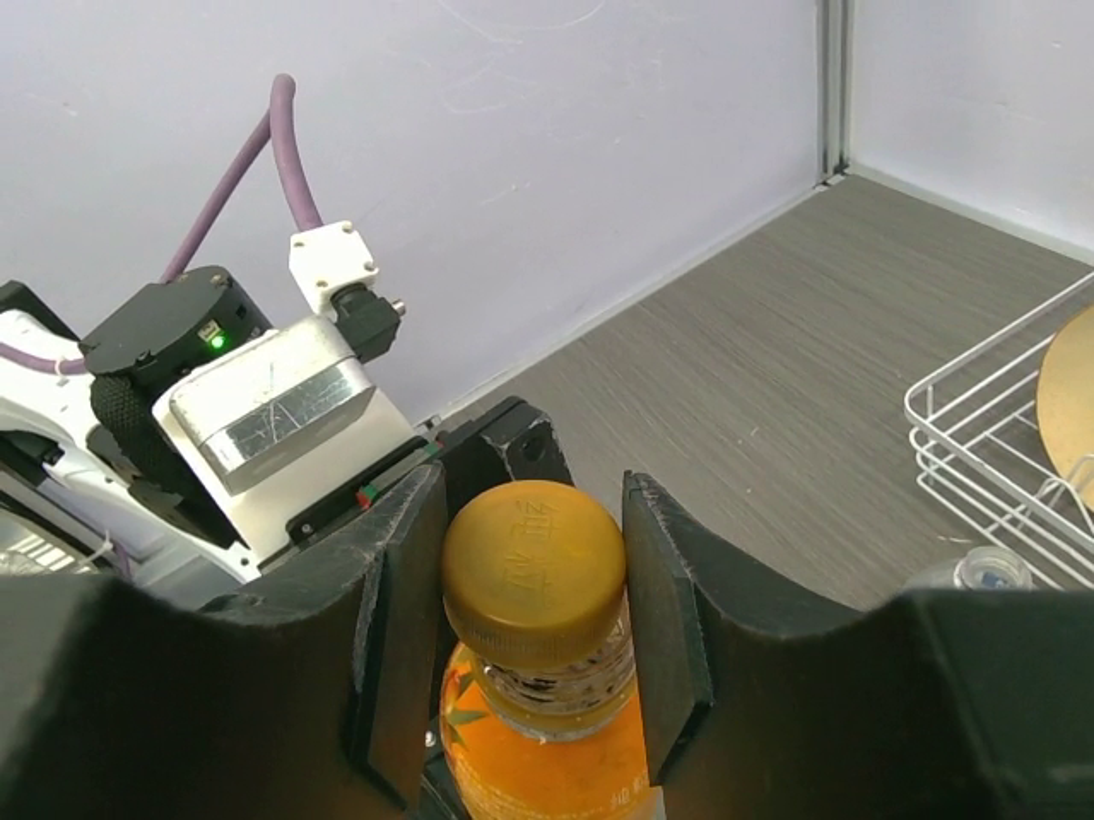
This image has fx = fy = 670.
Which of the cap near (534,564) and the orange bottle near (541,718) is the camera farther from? The orange bottle, it's more distant.
